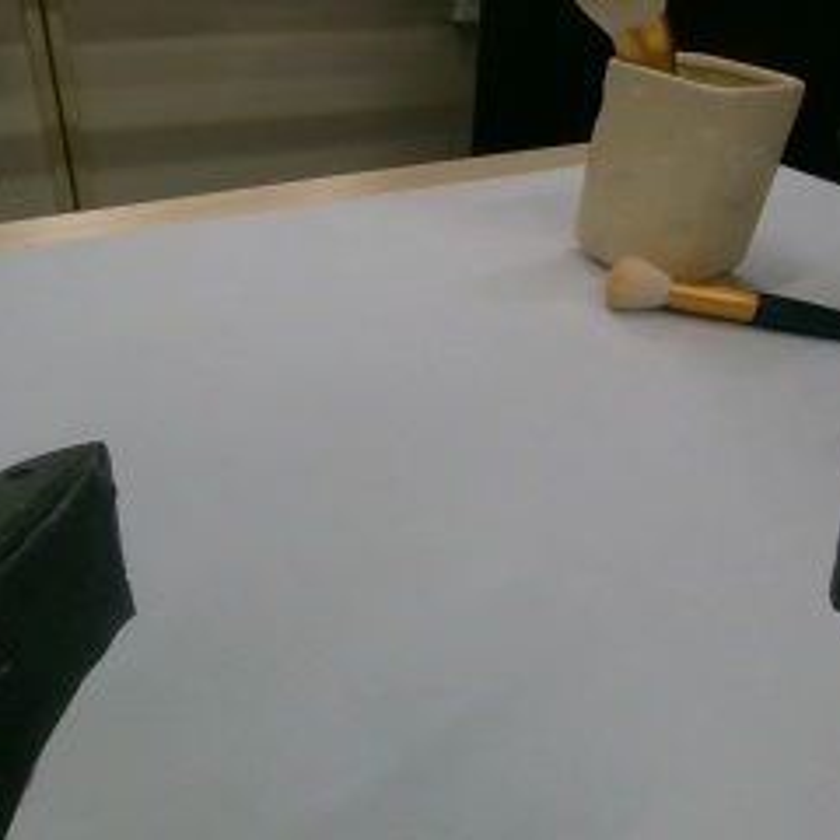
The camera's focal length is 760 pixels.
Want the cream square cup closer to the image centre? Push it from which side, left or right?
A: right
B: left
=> A: right
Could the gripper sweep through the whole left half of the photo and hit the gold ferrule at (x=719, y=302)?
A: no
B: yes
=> A: no
